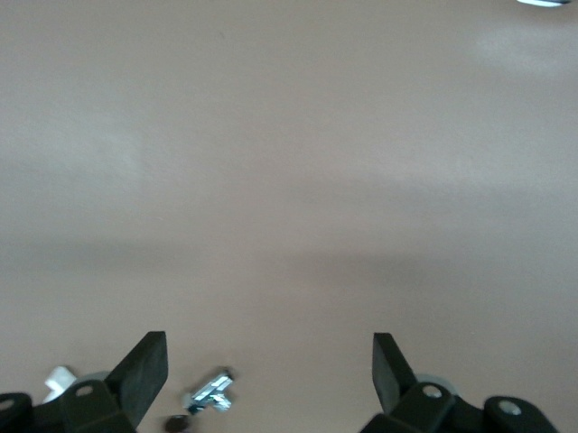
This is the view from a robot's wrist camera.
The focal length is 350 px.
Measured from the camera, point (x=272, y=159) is 382 mm away.
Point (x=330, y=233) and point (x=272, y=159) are 106 mm apart.
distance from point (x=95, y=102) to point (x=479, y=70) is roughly 417 mm
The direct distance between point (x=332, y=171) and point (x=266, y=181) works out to 74 mm.
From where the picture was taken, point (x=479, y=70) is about 390 mm away.
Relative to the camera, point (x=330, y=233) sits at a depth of 400 mm.
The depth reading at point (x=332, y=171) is 390 mm.
